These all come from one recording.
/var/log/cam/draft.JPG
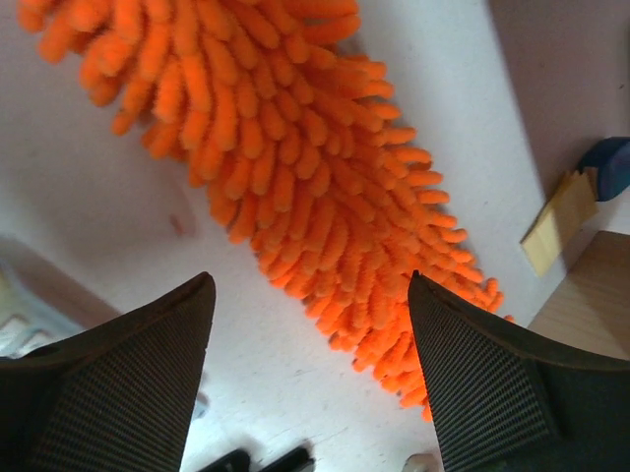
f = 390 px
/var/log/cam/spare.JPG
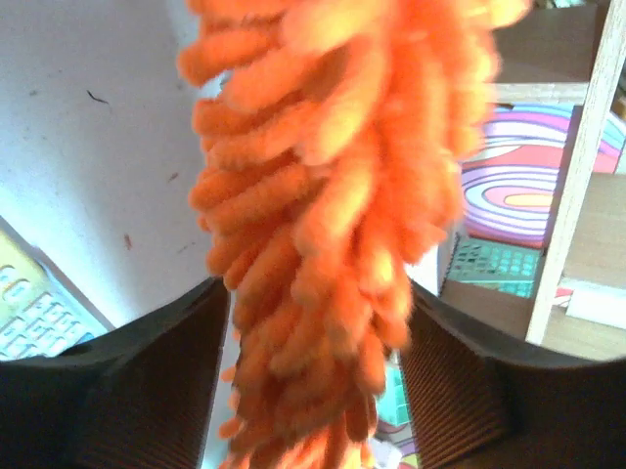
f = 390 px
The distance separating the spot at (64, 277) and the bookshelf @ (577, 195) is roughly 30.0 centimeters.
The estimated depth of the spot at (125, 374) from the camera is 9.8 centimeters.
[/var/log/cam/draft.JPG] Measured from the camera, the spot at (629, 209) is 37.9 centimeters away.
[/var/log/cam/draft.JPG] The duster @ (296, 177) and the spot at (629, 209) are 39.4 centimeters apart.
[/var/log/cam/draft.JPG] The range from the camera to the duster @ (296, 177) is 14.7 centimeters.
